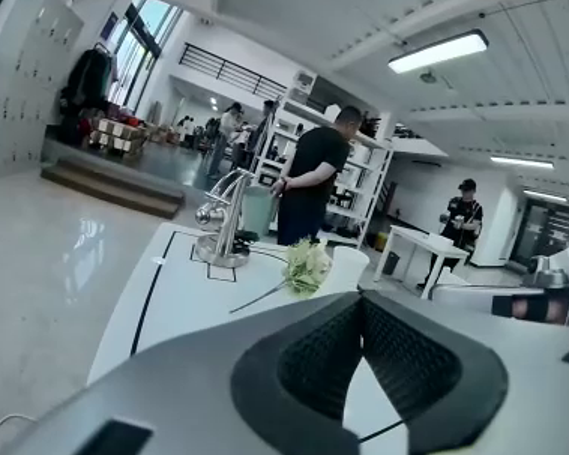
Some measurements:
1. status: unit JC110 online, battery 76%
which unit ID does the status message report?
The status message reports unit JC110.
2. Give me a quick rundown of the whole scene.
A dark gripper is over a white table with a metal faucet, some pale flowers and a couple of cup-like containers. Behind it is a bright, open indoor space with shelving, a second white table and several people standing around. Lockers and a wooden step are off to the left.
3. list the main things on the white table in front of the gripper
metal faucet, flowers, white cup, green container
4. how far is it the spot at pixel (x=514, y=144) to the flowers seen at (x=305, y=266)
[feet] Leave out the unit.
14.7
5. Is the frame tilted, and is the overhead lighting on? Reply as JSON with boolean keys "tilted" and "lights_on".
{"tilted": true, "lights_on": true}
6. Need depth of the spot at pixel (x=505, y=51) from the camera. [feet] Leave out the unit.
3.3
